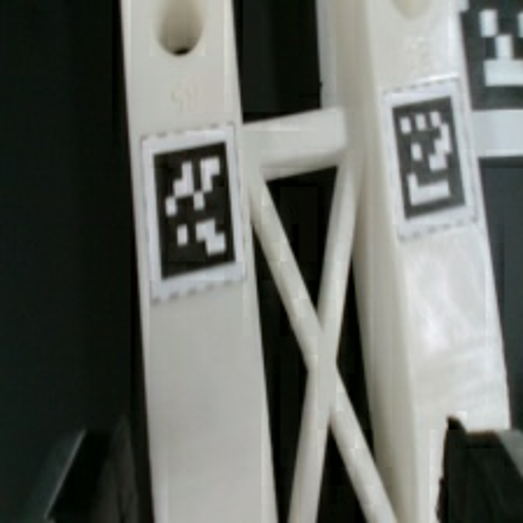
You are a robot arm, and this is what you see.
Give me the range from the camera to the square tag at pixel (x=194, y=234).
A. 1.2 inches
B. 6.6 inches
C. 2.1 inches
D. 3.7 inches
D. 3.7 inches
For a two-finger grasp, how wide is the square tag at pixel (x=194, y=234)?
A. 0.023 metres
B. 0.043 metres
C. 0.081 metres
A. 0.023 metres
